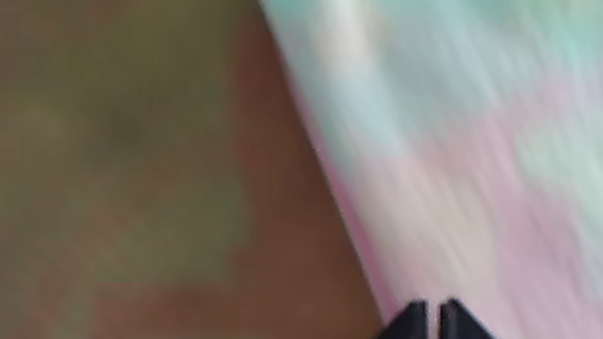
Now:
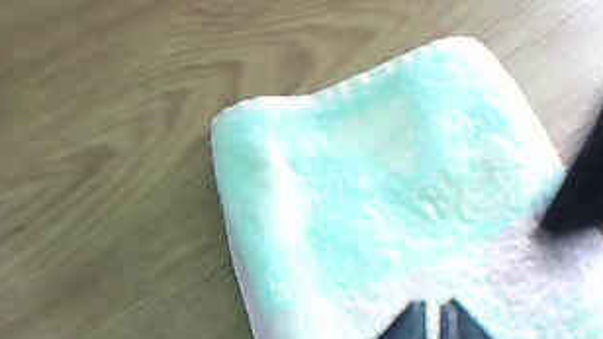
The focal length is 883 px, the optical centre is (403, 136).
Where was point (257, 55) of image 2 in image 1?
out of view
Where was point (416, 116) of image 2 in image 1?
out of view
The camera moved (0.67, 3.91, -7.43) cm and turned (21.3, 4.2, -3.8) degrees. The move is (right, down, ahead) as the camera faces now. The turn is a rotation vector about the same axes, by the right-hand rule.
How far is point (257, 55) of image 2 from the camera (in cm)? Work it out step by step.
Same point in image 1: out of view, so can't triangulate
Depth by eye: about 37.6 cm
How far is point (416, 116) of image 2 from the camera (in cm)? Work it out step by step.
Same point in image 1: out of view, so can't triangulate
Depth by eye: about 35.8 cm
